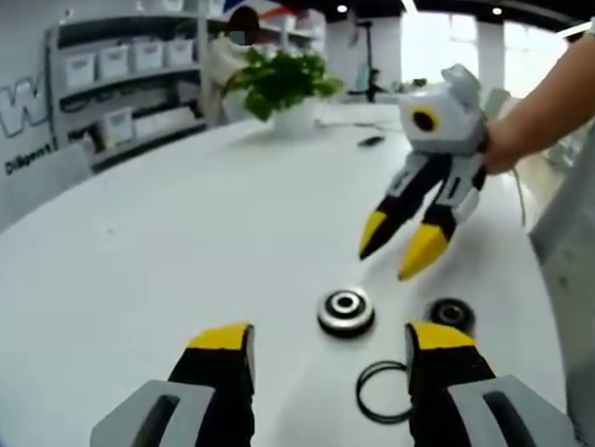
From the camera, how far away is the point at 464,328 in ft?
0.484

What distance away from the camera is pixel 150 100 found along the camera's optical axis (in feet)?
7.141

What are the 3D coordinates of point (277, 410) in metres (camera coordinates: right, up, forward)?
(-0.017, -0.120, 0.137)

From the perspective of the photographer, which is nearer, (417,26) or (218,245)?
(218,245)

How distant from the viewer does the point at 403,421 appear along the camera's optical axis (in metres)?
0.117

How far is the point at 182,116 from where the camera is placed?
7.578 ft

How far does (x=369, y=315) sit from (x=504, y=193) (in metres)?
0.356

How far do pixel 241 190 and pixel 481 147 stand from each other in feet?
1.238

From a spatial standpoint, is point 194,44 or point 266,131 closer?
point 266,131

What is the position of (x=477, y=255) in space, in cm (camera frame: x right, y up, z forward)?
(19.3, -3.9, 23.3)

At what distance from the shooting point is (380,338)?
0.582 ft

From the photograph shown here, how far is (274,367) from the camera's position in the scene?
0.550ft

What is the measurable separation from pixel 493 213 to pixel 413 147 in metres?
0.177

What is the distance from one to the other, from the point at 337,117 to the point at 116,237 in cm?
100.3

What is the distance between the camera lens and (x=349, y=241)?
0.290 m

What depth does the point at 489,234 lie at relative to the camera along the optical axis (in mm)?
261

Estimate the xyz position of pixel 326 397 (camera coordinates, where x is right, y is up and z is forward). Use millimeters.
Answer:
(15, -113, 143)

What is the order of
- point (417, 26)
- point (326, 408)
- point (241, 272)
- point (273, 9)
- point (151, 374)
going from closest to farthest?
1. point (326, 408)
2. point (151, 374)
3. point (241, 272)
4. point (273, 9)
5. point (417, 26)

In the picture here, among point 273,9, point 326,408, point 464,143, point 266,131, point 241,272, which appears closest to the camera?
point 326,408

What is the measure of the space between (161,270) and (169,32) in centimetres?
281.7

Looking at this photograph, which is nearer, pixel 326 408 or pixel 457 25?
pixel 326 408

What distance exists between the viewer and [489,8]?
2492 mm

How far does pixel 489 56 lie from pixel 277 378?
5.536m
